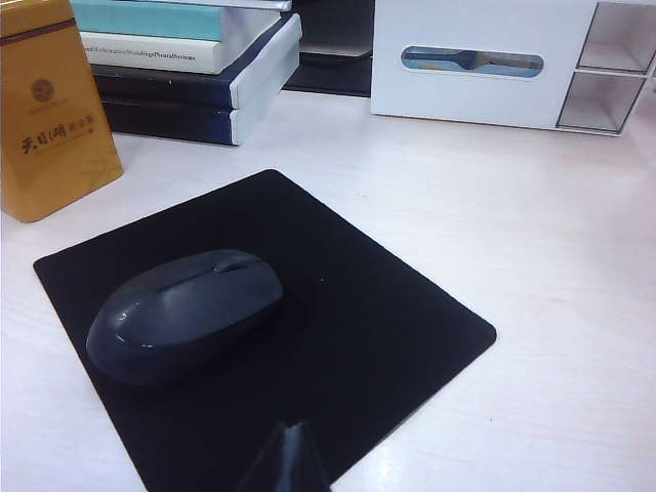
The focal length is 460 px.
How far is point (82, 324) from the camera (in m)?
0.26
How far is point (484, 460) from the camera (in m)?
0.20
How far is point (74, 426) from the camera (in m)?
0.21
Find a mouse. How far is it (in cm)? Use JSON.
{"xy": [176, 315], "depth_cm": 21.9}
